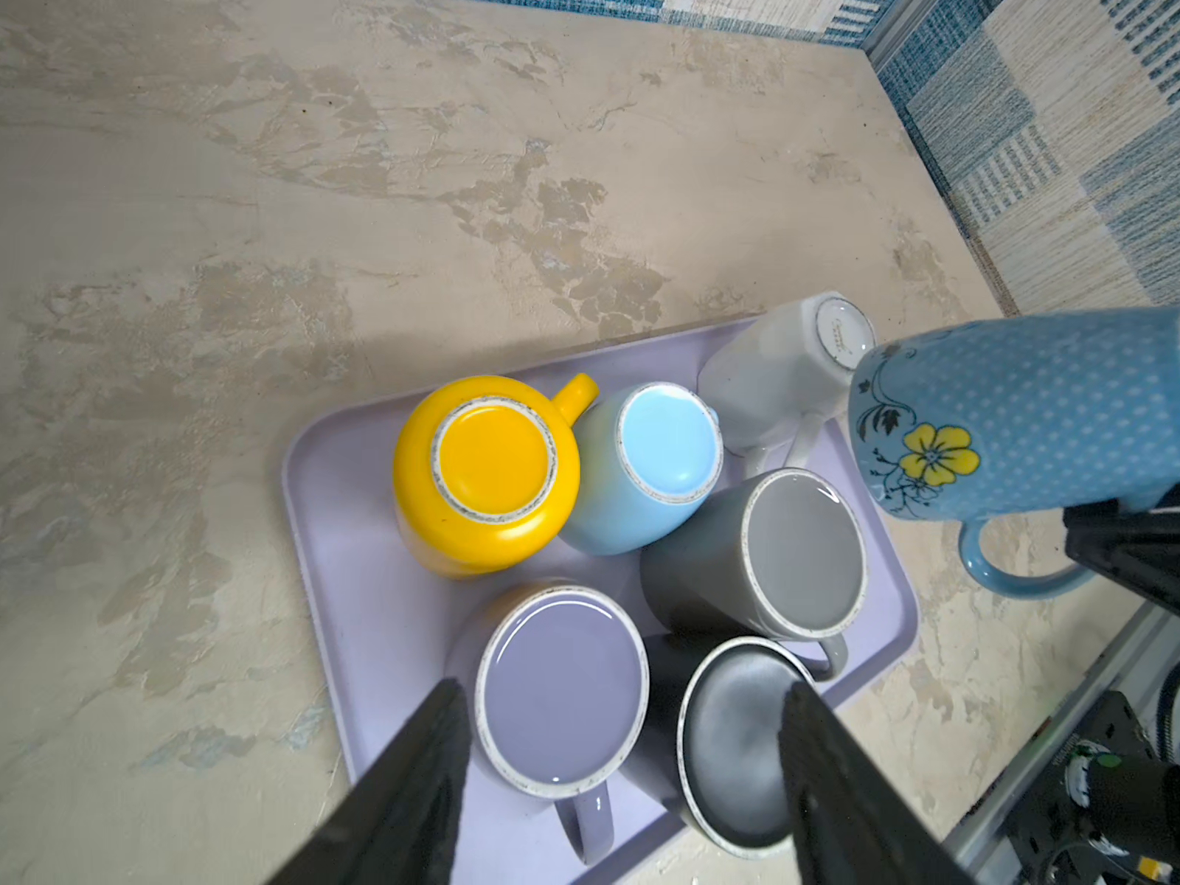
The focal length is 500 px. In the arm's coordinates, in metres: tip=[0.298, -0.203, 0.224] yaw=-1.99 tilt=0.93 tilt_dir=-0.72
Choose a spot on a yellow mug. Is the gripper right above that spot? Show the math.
Yellow mug: at (488, 453)
Spot straight below the gripper: (522, 684)
Gap right in the picture ≈ -0.024 m
Gap up in the picture ≈ 0.083 m
Picture right, in the arm's axes = (cos(yaw), sin(yaw)) = (cos(-1.99), sin(-1.99)) = (-0.407, -0.913)
Picture up, in the arm's axes = (-sin(yaw), cos(yaw)) = (0.913, -0.407)
Move = gap right * picture right + gap up * picture up = -0.024 * (-0.407, -0.913) + 0.083 * (0.913, -0.407) = (0.086, -0.012) m
Goal = tip + move = (0.298, -0.203) + (0.086, -0.012) = (0.384, -0.215) m
Length of the move = sqrt(0.086^2 + (-0.012)^2) = 0.087 m
Lined up (within 0.02 m)? 0.087 >= 0.02, so no
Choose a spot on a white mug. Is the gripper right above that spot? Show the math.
White mug: at (774, 382)
Spot straight below the gripper: (522, 684)
Gap right in the picture ≈ 0.143 m
Gap up in the picture ≈ 0.155 m
Picture right, in the arm's axes = (cos(yaw), sin(yaw)) = (cos(-1.99), sin(-1.99)) = (-0.407, -0.913)
Picture up, in the arm's axes = (-sin(yaw), cos(yaw)) = (0.913, -0.407)
Move = gap right * picture right + gap up * picture up = 0.143 * (-0.407, -0.913) + 0.155 * (0.913, -0.407) = (0.083, -0.194) m
Goal = tip + move = (0.298, -0.203) + (0.083, -0.194) = (0.381, -0.397) m
Length of the move = sqrt(0.083^2 + (-0.194)^2) = 0.211 m
Lined up (within 0.02 m)? 0.211 >= 0.02, so no
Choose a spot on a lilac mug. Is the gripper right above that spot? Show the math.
Lilac mug: at (547, 661)
Spot straight below the gripper: (522, 684)
Gap right in the picture ≈ 0.010 m
Gap up in the picture ≈ 0.008 m
Picture right, in the arm's axes = (cos(yaw), sin(yaw)) = (cos(-1.99), sin(-1.99)) = (-0.407, -0.913)
Picture up, in the arm's axes = (-sin(yaw), cos(yaw)) = (0.913, -0.407)
Move = gap right * picture right + gap up * picture up = 0.010 * (-0.407, -0.913) + 0.008 * (0.913, -0.407) = (0.003, -0.012) m
Goal = tip + move = (0.298, -0.203) + (0.003, -0.012) = (0.301, -0.215) m
Length of the move = sqrt(0.003^2 + (-0.012)^2) = 0.012 m
Lined up (within 0.02 m)? 0.012 < 0.02, so yes
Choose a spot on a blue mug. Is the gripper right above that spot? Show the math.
Blue mug: at (646, 434)
Spot straight below the gripper: (522, 684)
Gap right in the picture ≈ 0.046 m
Gap up in the picture ≈ 0.099 m
Picture right, in the arm's axes = (cos(yaw), sin(yaw)) = (cos(-1.99), sin(-1.99)) = (-0.407, -0.913)
Picture up, in the arm's axes = (-sin(yaw), cos(yaw)) = (0.913, -0.407)
Move = gap right * picture right + gap up * picture up = 0.046 * (-0.407, -0.913) + 0.099 * (0.913, -0.407) = (0.072, -0.082) m
Goal = tip + move = (0.298, -0.203) + (0.072, -0.082) = (0.370, -0.285) m
Length of the move = sqrt(0.072^2 + (-0.082)^2) = 0.109 m
Lined up (within 0.02 m)? 0.109 >= 0.02, so no
